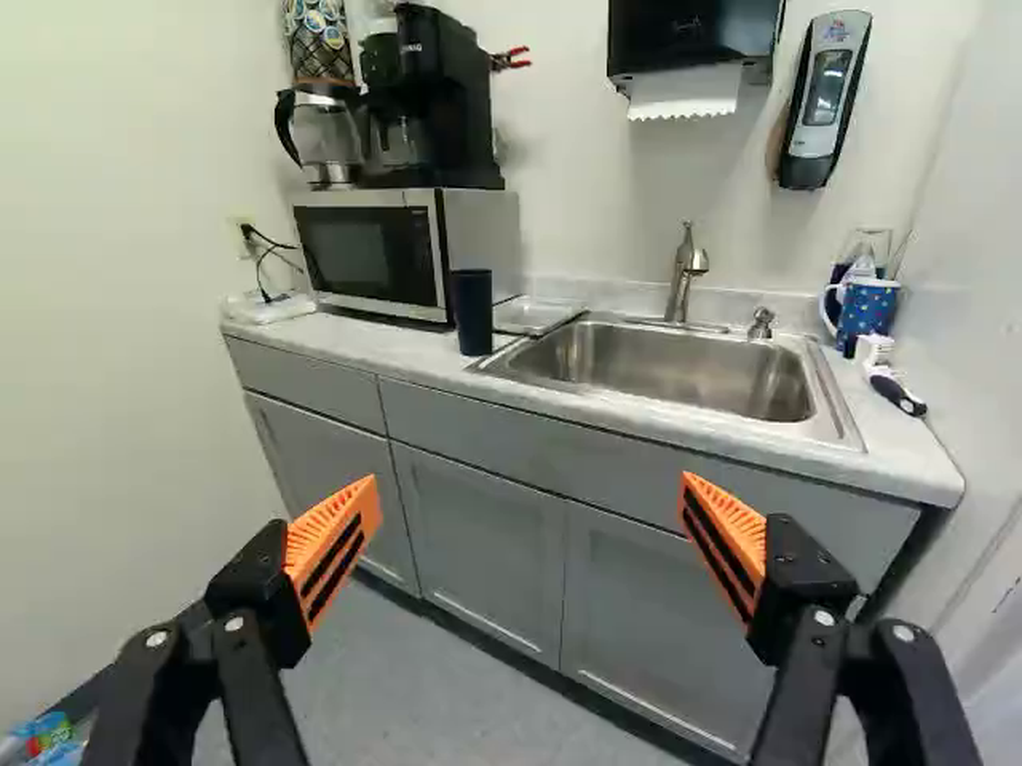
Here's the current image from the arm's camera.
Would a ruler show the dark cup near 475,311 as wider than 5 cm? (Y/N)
Y
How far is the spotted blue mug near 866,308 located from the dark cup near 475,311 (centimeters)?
73 cm or so.
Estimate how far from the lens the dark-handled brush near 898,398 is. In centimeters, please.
The depth is 55 cm.
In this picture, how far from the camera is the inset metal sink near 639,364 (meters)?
Estimated at 0.94 m.
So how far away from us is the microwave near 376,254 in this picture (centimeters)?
Maybe 87 cm.
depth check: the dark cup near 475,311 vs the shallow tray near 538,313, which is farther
The shallow tray is further away.
